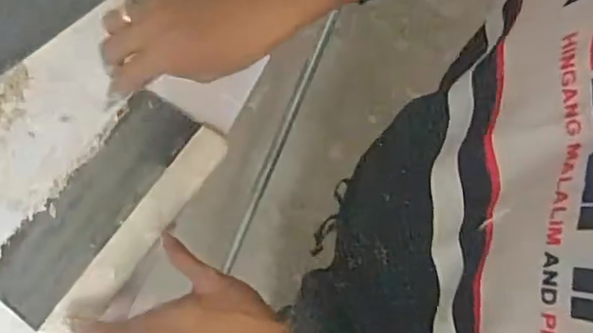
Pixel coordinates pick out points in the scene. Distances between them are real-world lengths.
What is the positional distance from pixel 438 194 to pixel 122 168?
0.32 metres

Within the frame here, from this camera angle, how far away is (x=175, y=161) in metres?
0.57

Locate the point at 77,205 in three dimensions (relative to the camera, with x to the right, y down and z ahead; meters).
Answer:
(-0.216, 0.039, 0.563)

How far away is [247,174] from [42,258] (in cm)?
103.9

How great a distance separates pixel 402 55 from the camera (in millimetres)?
1672

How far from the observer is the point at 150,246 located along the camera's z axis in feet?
1.78

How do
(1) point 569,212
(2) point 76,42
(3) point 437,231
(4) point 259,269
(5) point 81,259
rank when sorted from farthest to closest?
(4) point 259,269
(2) point 76,42
(5) point 81,259
(3) point 437,231
(1) point 569,212

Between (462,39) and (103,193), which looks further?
(462,39)

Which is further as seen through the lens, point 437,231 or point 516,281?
point 437,231

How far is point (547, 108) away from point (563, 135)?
1.7cm

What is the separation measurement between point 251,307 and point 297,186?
119.5 cm

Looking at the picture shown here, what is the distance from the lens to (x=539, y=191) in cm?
30.2

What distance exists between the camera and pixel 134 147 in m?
0.58

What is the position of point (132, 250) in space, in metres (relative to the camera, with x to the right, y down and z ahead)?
(-0.152, 0.078, 0.535)

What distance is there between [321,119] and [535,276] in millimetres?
1413

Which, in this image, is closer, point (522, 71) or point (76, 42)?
point (522, 71)

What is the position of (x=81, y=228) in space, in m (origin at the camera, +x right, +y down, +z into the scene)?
(-0.210, 0.060, 0.558)

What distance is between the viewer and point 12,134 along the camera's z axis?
1.872 feet

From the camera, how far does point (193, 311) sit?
1.612ft

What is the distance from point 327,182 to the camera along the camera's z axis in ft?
5.60

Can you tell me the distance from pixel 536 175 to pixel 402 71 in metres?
1.42

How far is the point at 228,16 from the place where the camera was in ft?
1.49

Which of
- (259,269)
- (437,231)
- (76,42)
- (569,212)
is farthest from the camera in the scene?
(259,269)
